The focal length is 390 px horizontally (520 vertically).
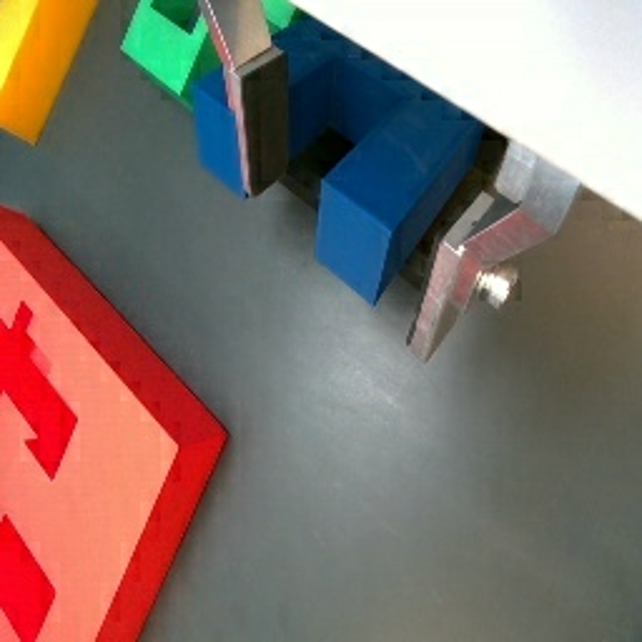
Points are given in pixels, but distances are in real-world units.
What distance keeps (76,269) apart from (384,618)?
280mm

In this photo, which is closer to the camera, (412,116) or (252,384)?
(412,116)

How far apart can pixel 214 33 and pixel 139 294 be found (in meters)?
0.18

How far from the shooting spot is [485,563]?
202 mm

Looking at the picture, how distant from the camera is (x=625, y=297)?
19.0 centimetres

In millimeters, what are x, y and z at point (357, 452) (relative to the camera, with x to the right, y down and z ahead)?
(25, 56, 226)

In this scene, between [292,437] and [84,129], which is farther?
[84,129]

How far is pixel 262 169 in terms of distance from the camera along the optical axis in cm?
17.1

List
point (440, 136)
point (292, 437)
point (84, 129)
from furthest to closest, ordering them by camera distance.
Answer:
point (84, 129)
point (292, 437)
point (440, 136)

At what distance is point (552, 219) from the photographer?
91 millimetres

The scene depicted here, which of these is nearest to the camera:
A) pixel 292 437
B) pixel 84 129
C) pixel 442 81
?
pixel 442 81

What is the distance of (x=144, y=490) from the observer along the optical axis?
20.6 centimetres

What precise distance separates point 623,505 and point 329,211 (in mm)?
175

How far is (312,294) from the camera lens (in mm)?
242

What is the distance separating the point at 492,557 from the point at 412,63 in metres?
0.19

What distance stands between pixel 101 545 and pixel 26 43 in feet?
0.92

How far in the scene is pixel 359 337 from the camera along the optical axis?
0.756 feet

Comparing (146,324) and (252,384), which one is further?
(146,324)

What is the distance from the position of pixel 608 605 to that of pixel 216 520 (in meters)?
0.21

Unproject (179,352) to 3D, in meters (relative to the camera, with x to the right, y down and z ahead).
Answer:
(-0.092, 0.015, 0.268)

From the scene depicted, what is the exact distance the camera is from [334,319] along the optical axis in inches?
9.28

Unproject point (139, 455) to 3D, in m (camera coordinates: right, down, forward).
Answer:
(-0.093, 0.053, 0.209)

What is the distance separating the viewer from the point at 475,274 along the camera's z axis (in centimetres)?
10.9
